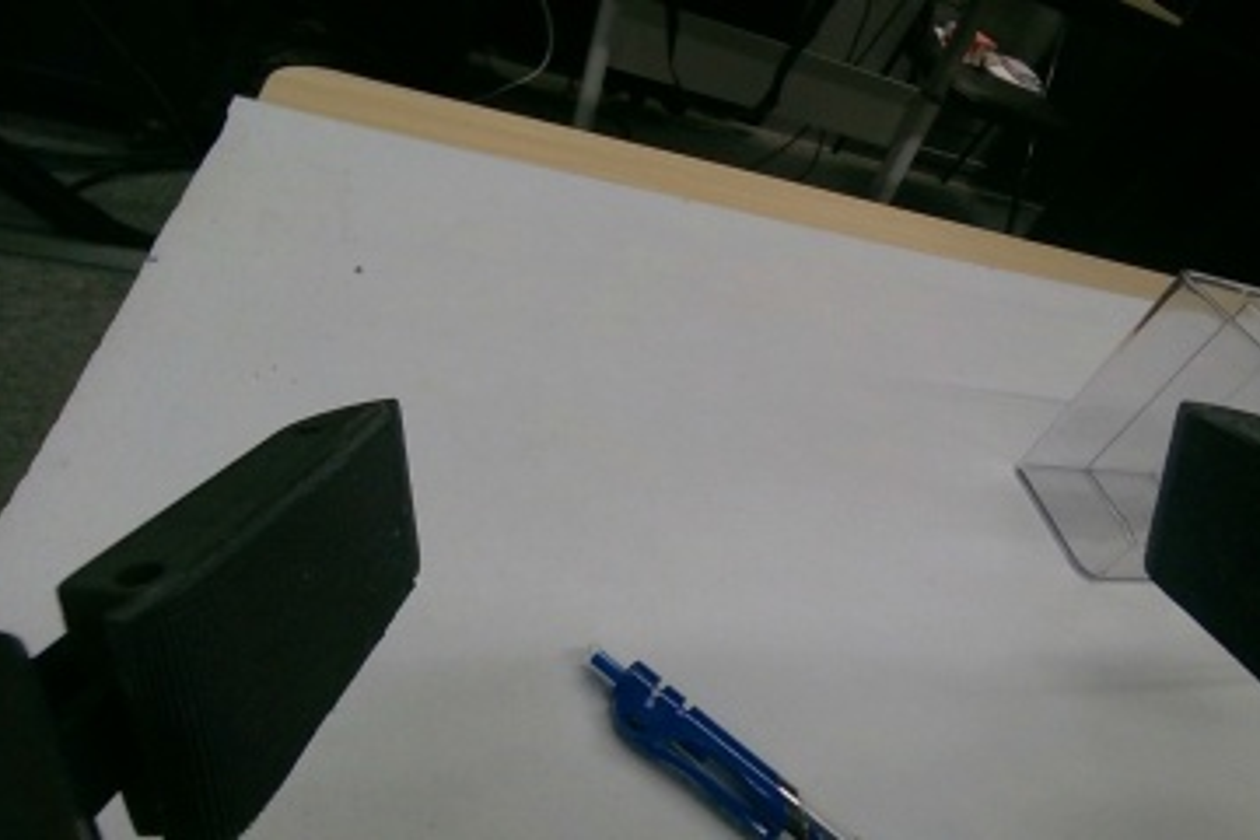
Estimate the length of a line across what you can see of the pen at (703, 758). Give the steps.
Actual size ≈ 1.4 cm
Opposite edges: (686, 780), (726, 731)
Size in pixels = √((726 - 686)² + (780 - 731)²) = 63 px
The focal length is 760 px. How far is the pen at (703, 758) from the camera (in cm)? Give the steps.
Depth = focal length · actual size / size in pixels = 760 · 1.4 / 63 = 16.9 cm
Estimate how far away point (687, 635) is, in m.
0.211
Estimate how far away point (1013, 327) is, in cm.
42.0
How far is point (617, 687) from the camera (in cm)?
18.4
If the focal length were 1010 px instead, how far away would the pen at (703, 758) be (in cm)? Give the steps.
Depth = focal length · actual size / size in pixels = 1010 · 1.4 / 63 = 22.4 cm
